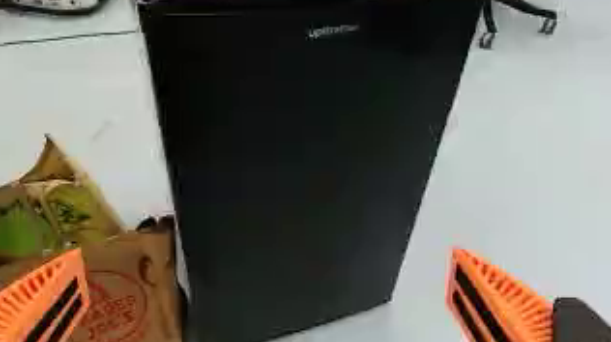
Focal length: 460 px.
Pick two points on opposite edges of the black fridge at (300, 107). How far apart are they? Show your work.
Real size ≈ 43.9 cm
Edge pixels: (161, 134), (459, 77)
Size in pixels = √((459 - 161)² + (134 - 77)²) = 303 px
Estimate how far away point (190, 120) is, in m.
0.586
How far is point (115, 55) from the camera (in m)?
2.000
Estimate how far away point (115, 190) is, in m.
1.383
